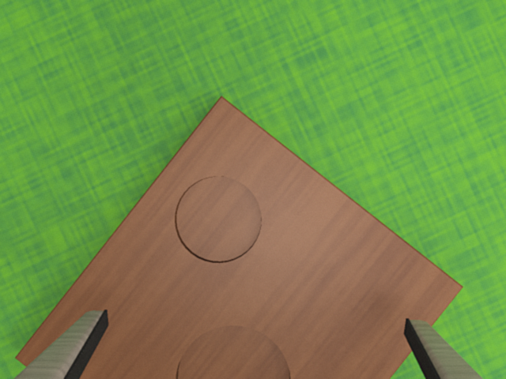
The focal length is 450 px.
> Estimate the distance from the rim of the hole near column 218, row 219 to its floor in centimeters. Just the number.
0.4
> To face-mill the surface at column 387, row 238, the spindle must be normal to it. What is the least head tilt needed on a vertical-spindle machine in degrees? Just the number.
0
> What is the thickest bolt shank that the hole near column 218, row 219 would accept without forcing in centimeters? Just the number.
2.8
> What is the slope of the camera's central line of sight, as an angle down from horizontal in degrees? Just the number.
89
